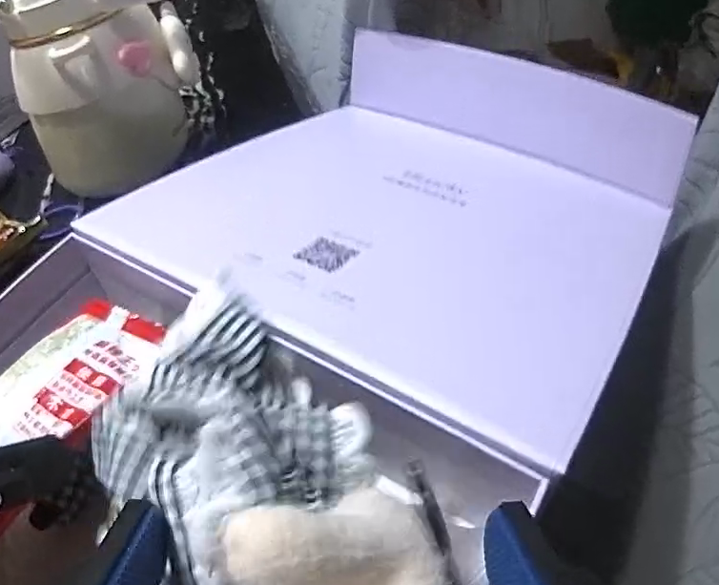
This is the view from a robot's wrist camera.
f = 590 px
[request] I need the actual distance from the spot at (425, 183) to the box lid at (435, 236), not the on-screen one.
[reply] Straight line: 5.1 cm.
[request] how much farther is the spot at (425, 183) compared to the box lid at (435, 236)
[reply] The spot at (425, 183) is farther by 4.1 cm.
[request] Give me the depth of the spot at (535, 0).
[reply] It's roughly 168.2 cm from the lens.
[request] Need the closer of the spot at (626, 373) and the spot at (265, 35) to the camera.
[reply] Pretty sure it's the spot at (626, 373).
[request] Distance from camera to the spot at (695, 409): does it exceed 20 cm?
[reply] Yes.
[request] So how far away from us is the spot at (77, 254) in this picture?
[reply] 24.6 cm.
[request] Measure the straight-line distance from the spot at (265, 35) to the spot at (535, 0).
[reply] Just about 150.5 cm.
